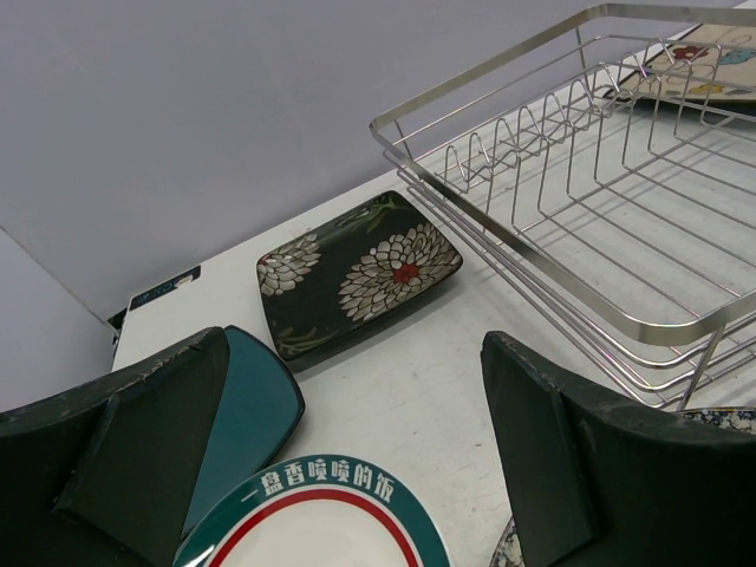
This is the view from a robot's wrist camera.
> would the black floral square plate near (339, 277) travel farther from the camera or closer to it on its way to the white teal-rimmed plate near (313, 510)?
closer
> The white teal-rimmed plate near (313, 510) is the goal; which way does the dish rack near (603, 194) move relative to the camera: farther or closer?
closer
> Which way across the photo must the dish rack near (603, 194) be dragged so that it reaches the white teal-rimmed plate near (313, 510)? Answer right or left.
left
